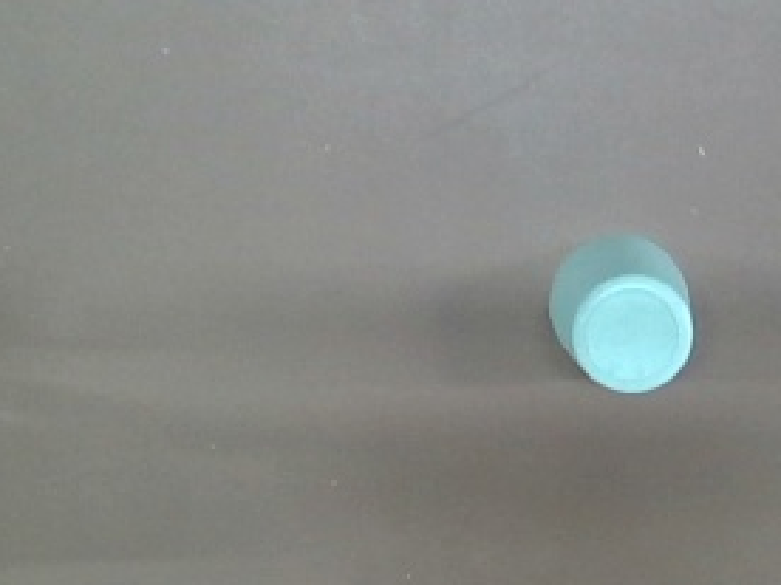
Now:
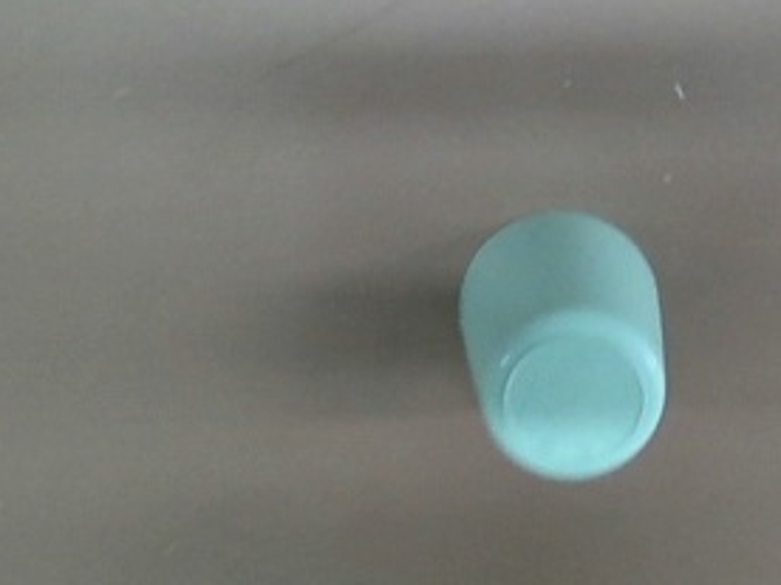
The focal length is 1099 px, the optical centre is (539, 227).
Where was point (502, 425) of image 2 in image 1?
[584, 353]
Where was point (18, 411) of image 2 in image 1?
[234, 373]
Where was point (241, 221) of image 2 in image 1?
[401, 237]
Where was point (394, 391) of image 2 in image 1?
[500, 363]
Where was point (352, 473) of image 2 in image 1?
[467, 426]
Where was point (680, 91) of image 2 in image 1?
[701, 151]
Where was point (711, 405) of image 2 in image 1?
[727, 379]
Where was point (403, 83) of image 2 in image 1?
[514, 144]
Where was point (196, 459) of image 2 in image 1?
[357, 412]
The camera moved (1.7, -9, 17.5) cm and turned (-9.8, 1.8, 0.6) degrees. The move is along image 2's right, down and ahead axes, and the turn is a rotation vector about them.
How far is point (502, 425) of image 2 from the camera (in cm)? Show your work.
Same point in image 1: (584, 353)
Lens distortion: small
With the camera's turn undone = (584, 353) rotated by (9.8, -1.8, -0.6) degrees = (550, 164)
Parallax in y = 164 - 425 = -261 px
Pixels from centre = 164 - 227 = -63 px
Depth = (focal length · move down - pixels from centre · move ahead) / parallax = (1099 · (-9) - (-63) · 17.5) / (-261) = (-9891 - (-1102.5)) / (-261) = -8788.5 / (-261) = 33.7 cm
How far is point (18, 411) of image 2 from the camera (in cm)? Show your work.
Same point in image 1: (234, 373)
Lens distortion: small
With the camera's turn undone = (234, 373) rotated by (9.8, -1.8, -0.6) degrees = (200, 188)
Parallax in y = 188 - 411 = -223 px
Pixels from centre = 188 - 227 = -39 px
Depth = (focal length · move down - pixels from centre · move ahead) / parallax = (1099 · (-9) - (-39) · 17.5) / (-223) = (-9891 - (-682.5)) / (-223) = -9208.5 / (-223) = 41.3 cm
